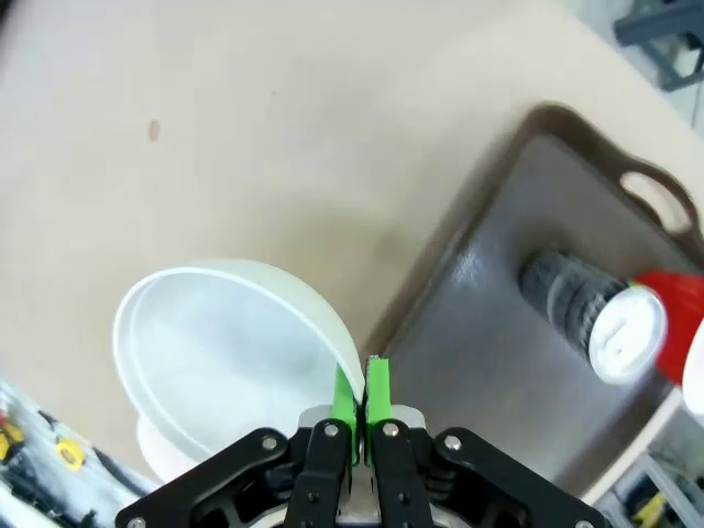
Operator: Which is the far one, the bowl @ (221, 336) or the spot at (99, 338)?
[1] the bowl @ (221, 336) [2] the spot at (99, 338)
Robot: 2
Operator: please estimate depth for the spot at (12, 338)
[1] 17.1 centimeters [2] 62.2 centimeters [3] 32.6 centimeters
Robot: 3
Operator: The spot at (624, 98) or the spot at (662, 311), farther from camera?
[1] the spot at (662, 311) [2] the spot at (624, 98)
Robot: 2
